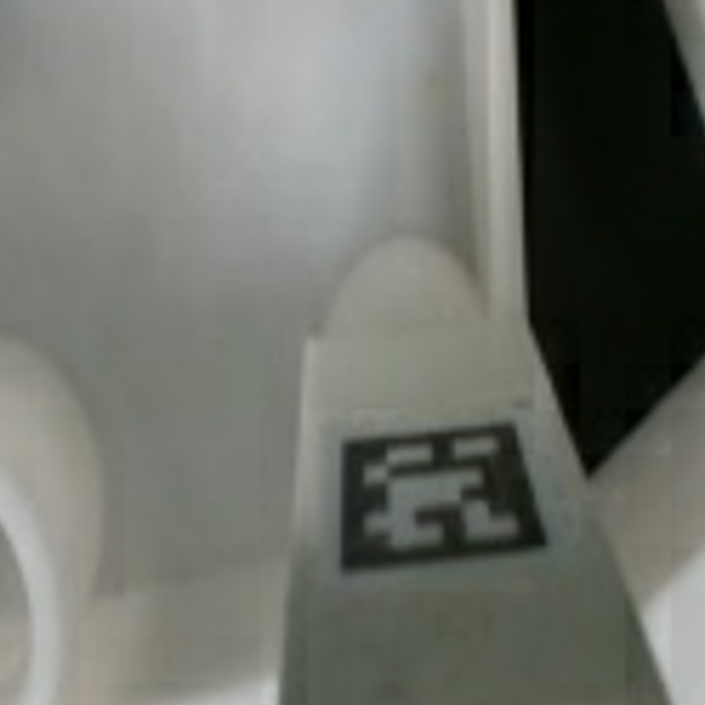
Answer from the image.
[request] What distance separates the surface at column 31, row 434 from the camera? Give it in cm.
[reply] 14.8 cm
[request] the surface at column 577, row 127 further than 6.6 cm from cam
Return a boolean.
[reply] true
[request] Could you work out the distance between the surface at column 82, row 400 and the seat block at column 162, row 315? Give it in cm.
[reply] 1.7 cm
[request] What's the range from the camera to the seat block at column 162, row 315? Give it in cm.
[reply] 15.8 cm
